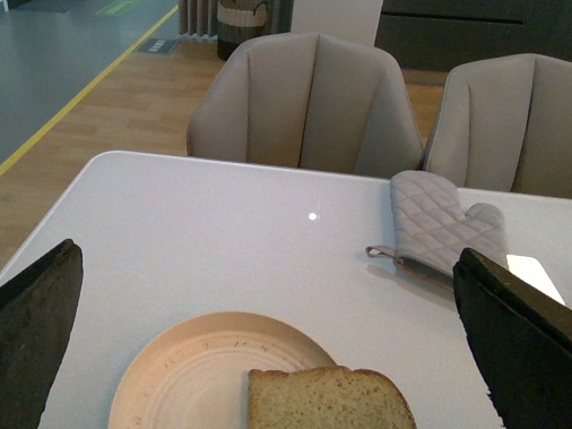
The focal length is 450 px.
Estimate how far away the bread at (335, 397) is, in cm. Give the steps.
Actual size ~ 13.4 cm
Endpoints: (249, 397), (404, 397)
Apparent size = 404 - 249 = 155 px
Distance from the camera = focal length * actual size / apparent size = 450 * 13.4 / 155 = 38.9 cm
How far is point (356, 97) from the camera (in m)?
0.934
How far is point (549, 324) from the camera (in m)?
0.074
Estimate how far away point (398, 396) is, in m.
0.378
